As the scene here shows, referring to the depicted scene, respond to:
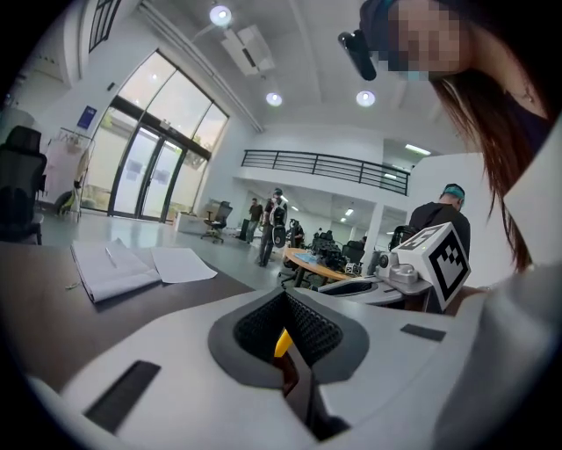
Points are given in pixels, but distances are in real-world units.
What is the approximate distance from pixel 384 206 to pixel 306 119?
4.066 metres

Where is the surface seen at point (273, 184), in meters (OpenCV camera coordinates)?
(-0.295, -1.399, 4.597)

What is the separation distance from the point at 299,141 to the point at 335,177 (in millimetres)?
1849

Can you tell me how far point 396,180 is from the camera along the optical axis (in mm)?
3109

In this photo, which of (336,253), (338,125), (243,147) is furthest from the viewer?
(243,147)

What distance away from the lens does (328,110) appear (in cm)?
382.7

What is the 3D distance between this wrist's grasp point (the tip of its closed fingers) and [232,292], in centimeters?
37.2

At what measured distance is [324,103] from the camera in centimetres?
383.3

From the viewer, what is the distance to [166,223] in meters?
3.226

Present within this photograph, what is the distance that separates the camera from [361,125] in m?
3.500

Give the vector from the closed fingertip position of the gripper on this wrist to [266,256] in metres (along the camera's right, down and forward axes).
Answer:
(-0.349, 0.677, 2.781)

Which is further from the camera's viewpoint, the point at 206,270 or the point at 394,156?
the point at 394,156

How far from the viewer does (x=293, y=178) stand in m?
4.104

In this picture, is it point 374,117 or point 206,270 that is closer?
point 206,270

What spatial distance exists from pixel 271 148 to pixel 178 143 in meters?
3.131

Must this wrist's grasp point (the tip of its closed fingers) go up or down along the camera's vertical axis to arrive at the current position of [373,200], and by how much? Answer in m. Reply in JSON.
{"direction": "up", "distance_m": 0.675}

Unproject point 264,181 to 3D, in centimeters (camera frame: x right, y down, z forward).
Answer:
(-60.2, -147.9, 452.9)

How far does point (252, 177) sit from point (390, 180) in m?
4.546

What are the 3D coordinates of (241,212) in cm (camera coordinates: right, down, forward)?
(-182.4, -51.2, 590.6)

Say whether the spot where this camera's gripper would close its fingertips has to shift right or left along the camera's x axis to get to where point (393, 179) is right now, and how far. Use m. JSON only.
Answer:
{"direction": "right", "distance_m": 3.318}

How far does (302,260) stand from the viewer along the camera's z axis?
1.145 meters

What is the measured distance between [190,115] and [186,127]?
0.403 m

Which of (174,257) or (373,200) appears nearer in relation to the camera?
(174,257)

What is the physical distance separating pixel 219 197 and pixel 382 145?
589.7 cm

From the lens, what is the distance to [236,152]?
4608mm

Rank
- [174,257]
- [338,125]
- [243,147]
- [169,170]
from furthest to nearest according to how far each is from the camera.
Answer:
1. [243,147]
2. [338,125]
3. [169,170]
4. [174,257]

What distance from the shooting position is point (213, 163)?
3.936 m
